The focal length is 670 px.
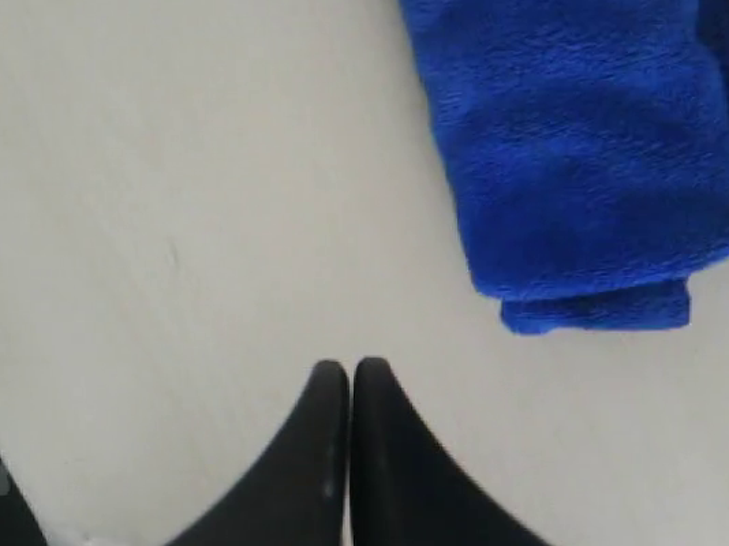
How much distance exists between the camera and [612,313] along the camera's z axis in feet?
0.594

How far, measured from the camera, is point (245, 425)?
0.256 metres

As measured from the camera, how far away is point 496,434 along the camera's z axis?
0.781 ft

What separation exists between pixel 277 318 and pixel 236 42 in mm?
93

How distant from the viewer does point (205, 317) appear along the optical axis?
0.241 m

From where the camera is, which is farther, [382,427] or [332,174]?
[332,174]

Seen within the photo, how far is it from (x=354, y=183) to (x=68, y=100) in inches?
3.89

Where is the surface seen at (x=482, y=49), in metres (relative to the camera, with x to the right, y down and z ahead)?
(0.029, -0.055, 0.162)

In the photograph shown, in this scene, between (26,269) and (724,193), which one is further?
(26,269)

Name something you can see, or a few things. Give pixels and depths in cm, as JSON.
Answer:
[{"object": "blue cloth", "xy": [578, 120], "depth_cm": 16.1}]

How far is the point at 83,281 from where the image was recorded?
0.245m

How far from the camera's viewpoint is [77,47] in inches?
8.35

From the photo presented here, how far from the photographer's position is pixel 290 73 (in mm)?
203

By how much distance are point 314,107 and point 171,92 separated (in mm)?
47

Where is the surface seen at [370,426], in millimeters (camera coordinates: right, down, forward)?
(1, 21, 94)

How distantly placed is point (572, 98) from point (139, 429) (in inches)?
7.94

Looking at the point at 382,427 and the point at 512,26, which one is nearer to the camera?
the point at 382,427

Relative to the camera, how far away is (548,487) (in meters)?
0.242
